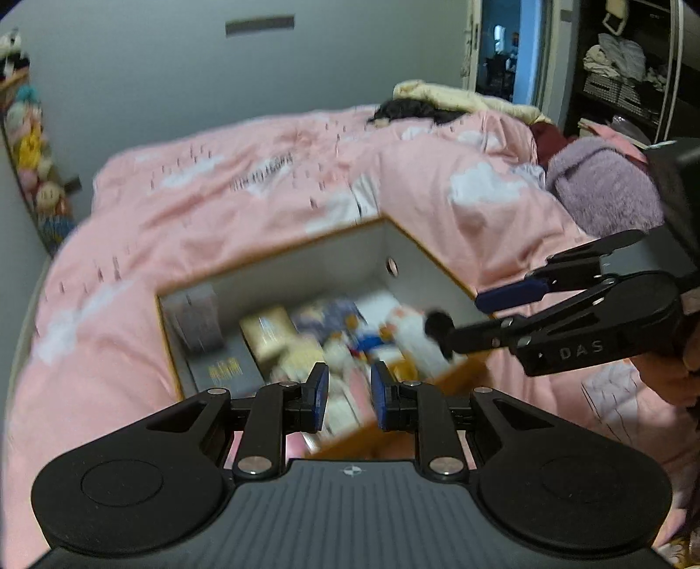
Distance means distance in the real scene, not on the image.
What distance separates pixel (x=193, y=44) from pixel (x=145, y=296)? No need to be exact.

1721 millimetres

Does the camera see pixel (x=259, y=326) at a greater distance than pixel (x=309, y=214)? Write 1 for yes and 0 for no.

0

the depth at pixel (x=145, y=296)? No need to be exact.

360 millimetres

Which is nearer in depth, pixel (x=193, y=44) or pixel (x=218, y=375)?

pixel (x=218, y=375)

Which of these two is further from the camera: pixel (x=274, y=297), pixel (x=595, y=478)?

pixel (x=274, y=297)

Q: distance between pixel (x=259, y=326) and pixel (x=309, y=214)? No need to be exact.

239 millimetres

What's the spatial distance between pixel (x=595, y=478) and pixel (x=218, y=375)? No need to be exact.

342 millimetres

